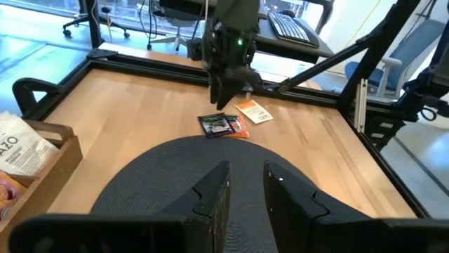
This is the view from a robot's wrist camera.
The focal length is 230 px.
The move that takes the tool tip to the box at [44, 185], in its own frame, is 0.24 meters to the left, 0.11 meters down and 0.14 meters forward.
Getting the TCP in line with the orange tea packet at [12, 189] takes 0.25 meters to the left and 0.10 meters down.
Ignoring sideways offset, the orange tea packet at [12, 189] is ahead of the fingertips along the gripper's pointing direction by 0.12 meters.
